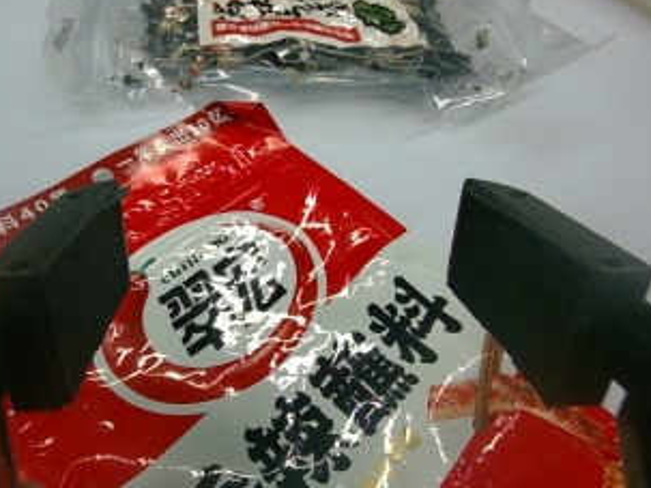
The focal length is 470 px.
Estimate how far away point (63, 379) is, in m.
0.08
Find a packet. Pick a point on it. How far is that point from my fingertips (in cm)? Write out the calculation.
Where the fingertips would meet: at (280, 210), depth: about 10.8 cm
Packet: at (192, 37), depth: about 23.1 cm
Ahead = object depth - fingertip depth = 23.1 - 10.8 = 12.3 cm
Right of the fingertips: about -3.8 cm
Down from the fingertips: about -9.1 cm
Total distance = sqrt(ahead^2 + right^2 + down^2) = sqrt(12.3^2 + (-3.8)^2 + (-9.1)^2) = 15.8 cm
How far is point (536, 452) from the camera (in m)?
0.13
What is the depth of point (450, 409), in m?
0.14
